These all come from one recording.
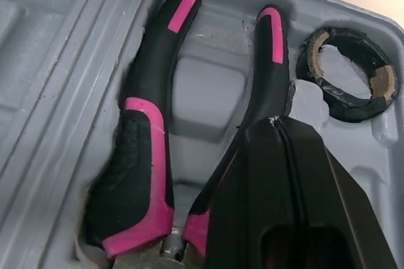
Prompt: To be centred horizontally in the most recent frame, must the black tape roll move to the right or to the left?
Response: left

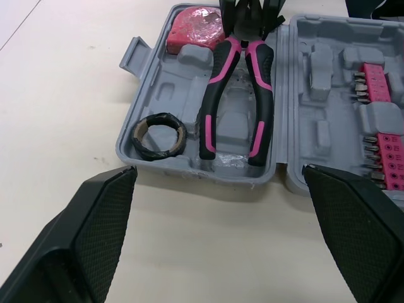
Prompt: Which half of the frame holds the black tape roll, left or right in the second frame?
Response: left

